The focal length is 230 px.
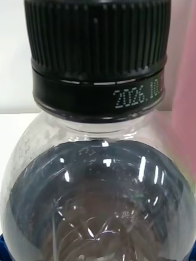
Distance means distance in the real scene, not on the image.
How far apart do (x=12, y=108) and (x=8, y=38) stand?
10.4 cm

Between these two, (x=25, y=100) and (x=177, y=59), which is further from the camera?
(x=25, y=100)

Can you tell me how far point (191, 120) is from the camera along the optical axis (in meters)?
0.224

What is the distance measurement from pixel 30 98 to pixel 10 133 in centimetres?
6.1

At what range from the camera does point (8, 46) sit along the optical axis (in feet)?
1.030

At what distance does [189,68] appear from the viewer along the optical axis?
0.213 m

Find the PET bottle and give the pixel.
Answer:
[103, 194]

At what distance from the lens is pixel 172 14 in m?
0.284

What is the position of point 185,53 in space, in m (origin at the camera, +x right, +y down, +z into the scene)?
(0.084, -0.074, 0.225)

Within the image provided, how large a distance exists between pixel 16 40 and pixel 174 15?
0.661ft

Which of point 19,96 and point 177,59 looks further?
point 19,96

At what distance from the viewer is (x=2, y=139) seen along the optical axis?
0.318 metres

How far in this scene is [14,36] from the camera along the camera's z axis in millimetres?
306

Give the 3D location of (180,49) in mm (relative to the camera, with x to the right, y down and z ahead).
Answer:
(110, -107, 308)

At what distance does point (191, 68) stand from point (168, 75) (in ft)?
0.402

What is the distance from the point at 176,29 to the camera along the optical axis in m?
0.294

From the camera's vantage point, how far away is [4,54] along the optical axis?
1.051ft
